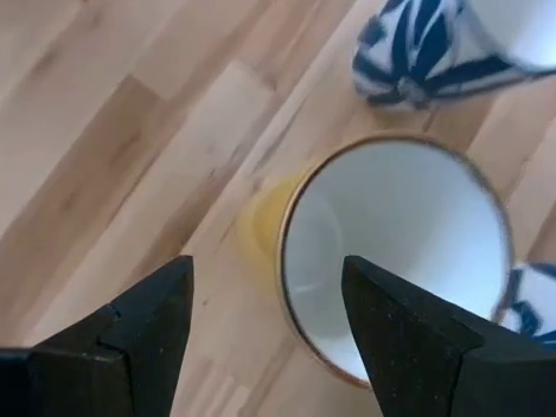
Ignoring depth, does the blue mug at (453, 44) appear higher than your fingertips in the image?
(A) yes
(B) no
(A) yes

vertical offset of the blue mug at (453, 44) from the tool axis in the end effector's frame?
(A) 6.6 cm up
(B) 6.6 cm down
(A) 6.6 cm up

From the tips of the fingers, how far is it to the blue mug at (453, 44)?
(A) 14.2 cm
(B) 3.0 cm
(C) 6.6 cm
(A) 14.2 cm

